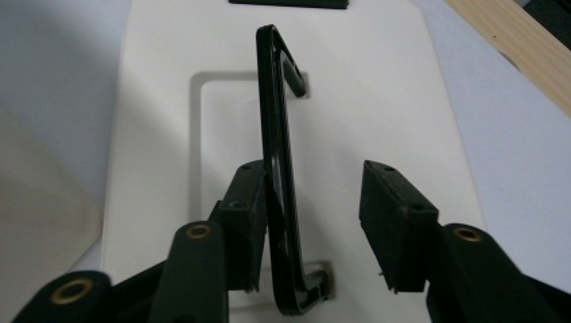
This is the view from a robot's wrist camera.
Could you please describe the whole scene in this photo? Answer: A thin, glossy black part with bent ends sits on a white board that has a shallow grooved outline. Two black gripper fingers reach in from the bottom of the view, one on either side of the part. Part of another dark object is visible at the top edge.
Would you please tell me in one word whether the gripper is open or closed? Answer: Open
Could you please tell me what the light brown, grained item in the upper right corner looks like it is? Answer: It looks like a piece of wood.
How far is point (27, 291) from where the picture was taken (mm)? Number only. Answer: 128
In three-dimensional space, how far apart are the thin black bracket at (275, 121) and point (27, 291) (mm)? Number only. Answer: 135
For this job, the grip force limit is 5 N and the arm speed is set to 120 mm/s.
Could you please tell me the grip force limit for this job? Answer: The grip force limit for this job is 5 N.
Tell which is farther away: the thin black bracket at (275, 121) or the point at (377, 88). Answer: point at (377, 88)
